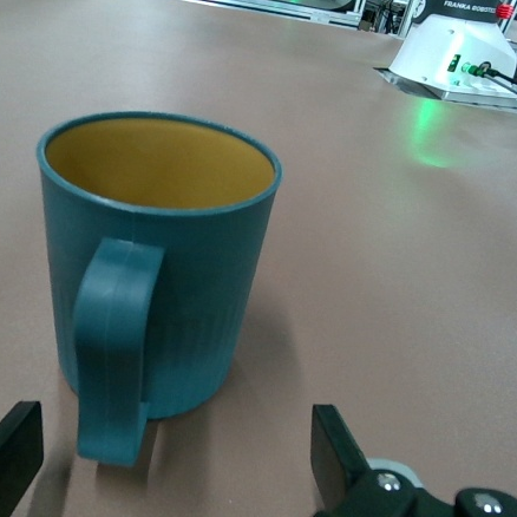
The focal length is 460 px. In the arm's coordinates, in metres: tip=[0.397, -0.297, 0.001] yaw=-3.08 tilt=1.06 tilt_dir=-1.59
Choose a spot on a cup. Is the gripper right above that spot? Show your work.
Cup: pixel (163, 269)
Where the gripper would land: (175, 434)
Offset right in the image: about -0.010 m
Offset up in the image: about 0.003 m
Image right, in the arm's axes = (cos(yaw), sin(yaw)) = (cos(-3.08), sin(-3.08)) = (-0.998, -0.062)
Image up, in the arm's axes = (-sin(yaw), cos(yaw)) = (0.062, -0.998)
Move = offset right * image right + offset up * image up = -0.010 * (-0.998, -0.062) + 0.003 * (0.062, -0.998) = (0.010, -0.002) m
New position = tip + move = (0.397, -0.297) + (0.010, -0.002) = (0.407, -0.299) m
Distance to move = sqrt(0.010^2 + (-0.002)^2) = 0.010 m
Lined up (within 0.02 m)? 0.010 < 0.02, so yes
